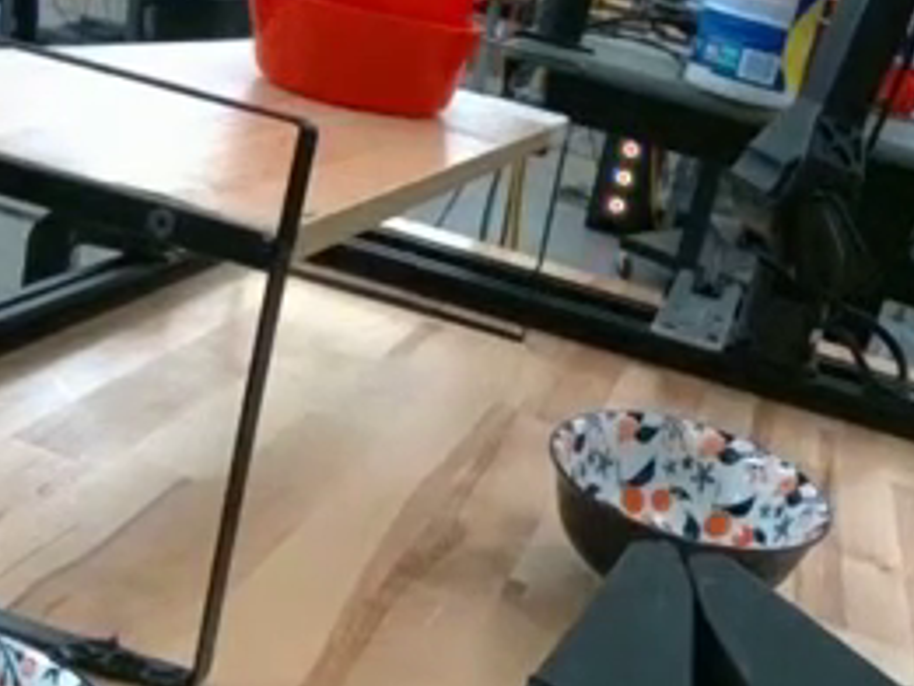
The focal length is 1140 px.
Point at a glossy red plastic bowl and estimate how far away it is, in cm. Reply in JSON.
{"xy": [369, 61], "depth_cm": 68.9}
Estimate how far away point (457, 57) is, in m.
0.732
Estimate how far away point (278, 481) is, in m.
0.618
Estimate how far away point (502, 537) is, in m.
0.627
